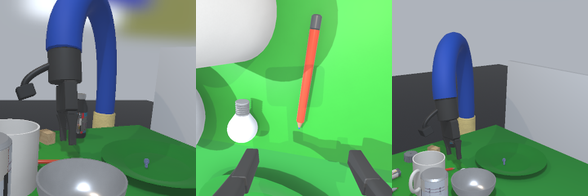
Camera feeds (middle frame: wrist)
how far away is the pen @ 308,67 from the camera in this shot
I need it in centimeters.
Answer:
about 11.9 cm
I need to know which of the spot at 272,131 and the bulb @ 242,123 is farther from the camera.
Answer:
the spot at 272,131
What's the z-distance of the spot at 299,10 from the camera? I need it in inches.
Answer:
about 4.5 in
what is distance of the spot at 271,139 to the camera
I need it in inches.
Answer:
about 6.6 in
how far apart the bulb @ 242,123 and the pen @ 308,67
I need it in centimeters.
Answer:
about 8.5 cm
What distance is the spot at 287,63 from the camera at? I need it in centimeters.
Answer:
about 13.1 cm
